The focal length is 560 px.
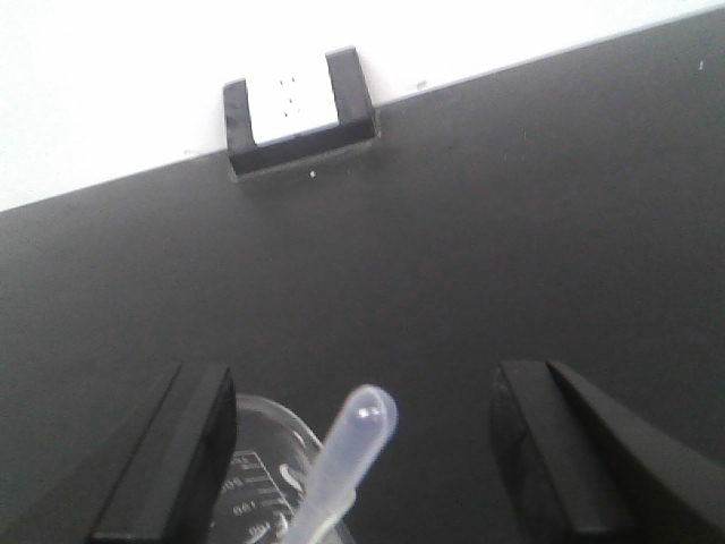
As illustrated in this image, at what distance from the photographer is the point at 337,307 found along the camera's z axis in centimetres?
35.6

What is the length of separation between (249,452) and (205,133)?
0.525 metres

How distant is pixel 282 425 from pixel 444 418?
4.88 inches

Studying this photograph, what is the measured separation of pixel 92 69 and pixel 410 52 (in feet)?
1.099

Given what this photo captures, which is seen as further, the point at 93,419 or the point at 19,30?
the point at 19,30

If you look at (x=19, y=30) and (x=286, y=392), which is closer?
(x=286, y=392)

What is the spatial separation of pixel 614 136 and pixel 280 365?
301 millimetres

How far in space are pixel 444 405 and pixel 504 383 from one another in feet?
0.567

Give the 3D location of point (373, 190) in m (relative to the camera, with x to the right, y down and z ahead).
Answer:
(0.010, -0.054, 0.469)

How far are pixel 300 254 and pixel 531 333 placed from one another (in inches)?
7.54

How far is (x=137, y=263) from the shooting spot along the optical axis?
0.484m

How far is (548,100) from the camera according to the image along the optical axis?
0.512m

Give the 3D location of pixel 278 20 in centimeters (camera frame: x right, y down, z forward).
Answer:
(-8.4, -23.8, 57.1)

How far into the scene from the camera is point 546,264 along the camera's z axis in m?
0.332

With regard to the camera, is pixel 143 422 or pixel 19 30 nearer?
pixel 143 422

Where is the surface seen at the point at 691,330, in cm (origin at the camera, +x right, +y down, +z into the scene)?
(15.4, 3.5, 26.4)

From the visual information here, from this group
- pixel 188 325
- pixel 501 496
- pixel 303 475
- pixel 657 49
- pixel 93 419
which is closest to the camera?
pixel 303 475

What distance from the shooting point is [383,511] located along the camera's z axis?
233 millimetres

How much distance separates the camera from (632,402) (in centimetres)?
24.2

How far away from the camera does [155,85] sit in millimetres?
605

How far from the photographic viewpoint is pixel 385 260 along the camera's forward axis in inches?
15.06

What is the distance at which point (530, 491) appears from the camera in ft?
0.293

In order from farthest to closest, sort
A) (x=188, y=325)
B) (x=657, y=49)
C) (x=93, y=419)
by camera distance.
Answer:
(x=657, y=49)
(x=188, y=325)
(x=93, y=419)
